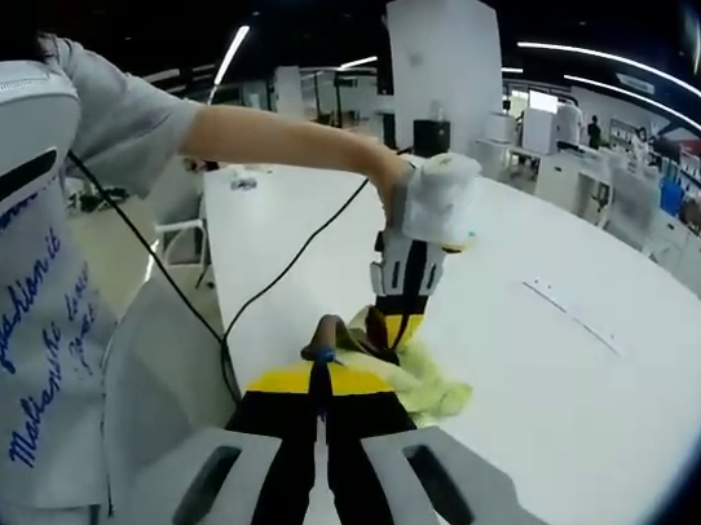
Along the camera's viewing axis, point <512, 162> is 13 feet out.
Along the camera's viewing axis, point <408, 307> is 1 foot out.
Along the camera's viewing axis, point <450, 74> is 7 feet out.
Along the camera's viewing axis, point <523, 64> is 13 feet out.
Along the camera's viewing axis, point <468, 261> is 2 feet out.
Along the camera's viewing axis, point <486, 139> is 8 feet out.
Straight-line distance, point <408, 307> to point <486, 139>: 9 feet.
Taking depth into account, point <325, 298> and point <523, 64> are 22 feet apart.
